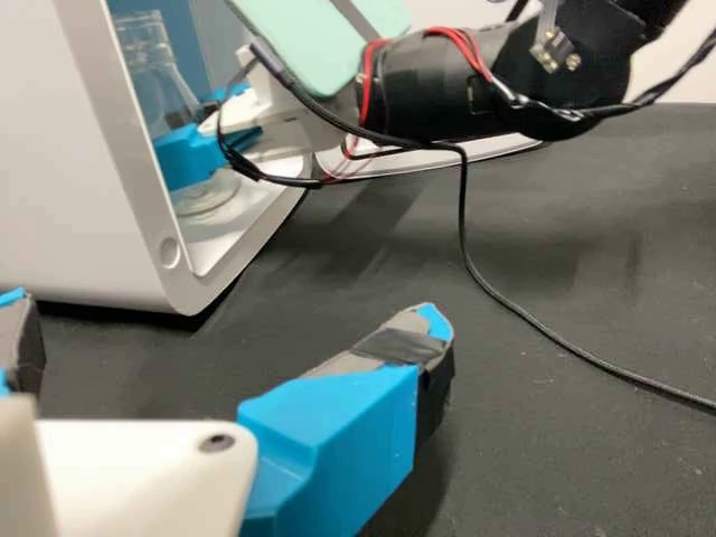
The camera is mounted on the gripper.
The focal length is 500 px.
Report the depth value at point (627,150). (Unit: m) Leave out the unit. 0.502
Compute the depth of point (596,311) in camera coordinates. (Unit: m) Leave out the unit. 0.300
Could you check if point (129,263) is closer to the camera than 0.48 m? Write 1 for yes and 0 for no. 1
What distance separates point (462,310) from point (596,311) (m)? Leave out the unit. 0.077
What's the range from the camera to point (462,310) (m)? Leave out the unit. 0.316
